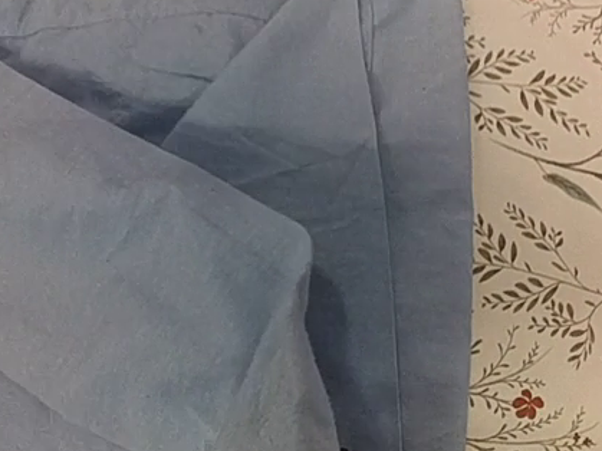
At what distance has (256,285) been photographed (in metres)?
0.20

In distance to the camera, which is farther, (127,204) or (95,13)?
(95,13)

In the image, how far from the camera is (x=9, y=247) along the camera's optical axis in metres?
0.22

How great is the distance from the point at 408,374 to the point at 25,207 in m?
0.20

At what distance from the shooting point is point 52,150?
0.737 ft

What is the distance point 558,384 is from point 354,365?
0.10 m

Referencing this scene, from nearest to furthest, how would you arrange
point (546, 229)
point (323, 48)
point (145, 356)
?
1. point (145, 356)
2. point (546, 229)
3. point (323, 48)

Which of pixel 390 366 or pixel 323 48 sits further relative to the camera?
pixel 323 48

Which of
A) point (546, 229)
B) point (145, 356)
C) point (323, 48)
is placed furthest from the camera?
point (323, 48)

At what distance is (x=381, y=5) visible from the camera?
0.859ft

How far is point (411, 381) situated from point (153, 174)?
0.480 ft

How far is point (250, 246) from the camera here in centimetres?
20.5

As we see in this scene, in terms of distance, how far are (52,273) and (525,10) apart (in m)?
0.31

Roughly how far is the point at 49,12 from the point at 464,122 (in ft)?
0.86

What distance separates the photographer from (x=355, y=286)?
0.691 feet

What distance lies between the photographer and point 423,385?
0.650 ft

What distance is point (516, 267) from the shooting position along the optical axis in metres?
0.22

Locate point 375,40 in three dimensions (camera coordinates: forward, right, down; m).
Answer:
(0.252, 0.040, -0.101)

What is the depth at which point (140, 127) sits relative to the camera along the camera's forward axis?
9.39 inches

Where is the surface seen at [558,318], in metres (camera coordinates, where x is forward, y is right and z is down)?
(0.207, 0.121, 0.044)

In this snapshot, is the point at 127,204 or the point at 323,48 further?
the point at 323,48

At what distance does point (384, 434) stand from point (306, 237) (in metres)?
0.09

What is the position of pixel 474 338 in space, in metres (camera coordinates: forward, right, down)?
(0.207, 0.078, 0.051)
